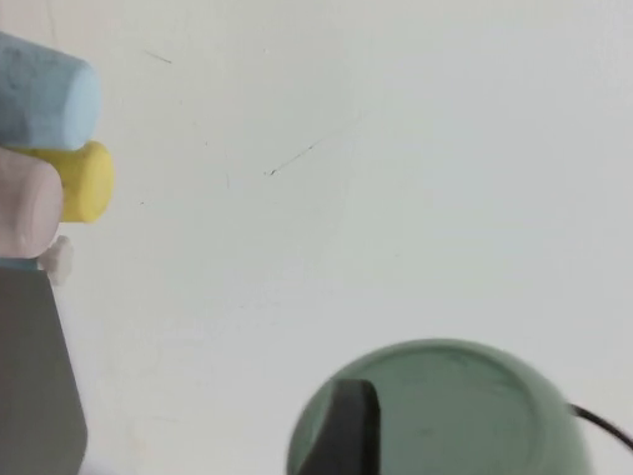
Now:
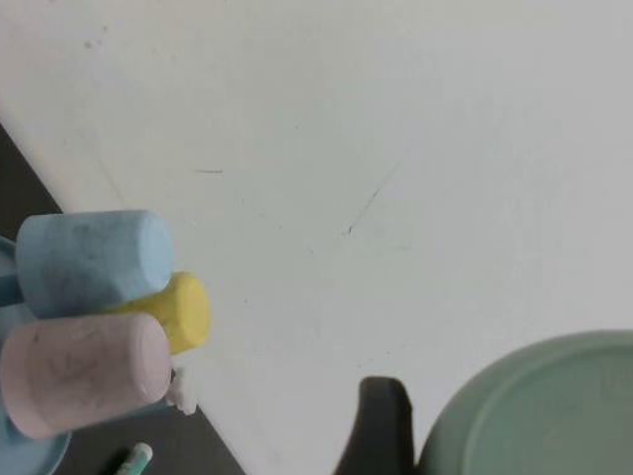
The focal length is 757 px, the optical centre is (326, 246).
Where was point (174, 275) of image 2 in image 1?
[89, 142]
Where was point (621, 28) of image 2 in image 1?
[599, 79]
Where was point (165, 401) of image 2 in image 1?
[36, 263]
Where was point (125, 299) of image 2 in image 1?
[32, 143]
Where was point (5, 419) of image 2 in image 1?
out of view
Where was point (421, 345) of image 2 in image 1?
[299, 307]
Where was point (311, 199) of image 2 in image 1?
[251, 125]
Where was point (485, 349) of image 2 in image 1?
[356, 331]
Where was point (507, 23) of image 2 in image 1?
[503, 30]
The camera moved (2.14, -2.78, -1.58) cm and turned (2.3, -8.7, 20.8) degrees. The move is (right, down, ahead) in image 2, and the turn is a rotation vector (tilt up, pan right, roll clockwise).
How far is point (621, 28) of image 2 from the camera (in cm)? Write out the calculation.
Same point in image 1: (599, 79)
Lens distortion: small
With the camera's turn undone = (599, 79) rotated by (-2.3, 8.7, -20.8) degrees = (653, -11)
Disparity in y = -11 − 28 = -39 px
Pixels from centre = -11 − 246 = -257 px
Depth = (focal length × move down − pixels from centre × move ahead) / disparity = (757 × (-2.78) − (-257) × (-1.58)) / (-39) = (-2104.46 − 406.06) / (-39) = -2510.52 / (-39) = 64.4 cm
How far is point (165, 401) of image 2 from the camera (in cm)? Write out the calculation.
Same point in image 1: (36, 263)
Lens distortion: small
With the camera's turn undone = (36, 263) rotated by (-2.3, 8.7, -20.8) degrees = (187, 369)
Disparity in y = 369 − 401 = -32 px
Pixels from centre = 369 − 246 = 123 px
Depth = (focal length × move down − pixels from centre × move ahead) / disparity = (757 × (-2.78) − 123 × (-1.58)) / (-32) = (-2104.46 − (-194.34)) / (-32) = -1910.12 / (-32) = 59.7 cm
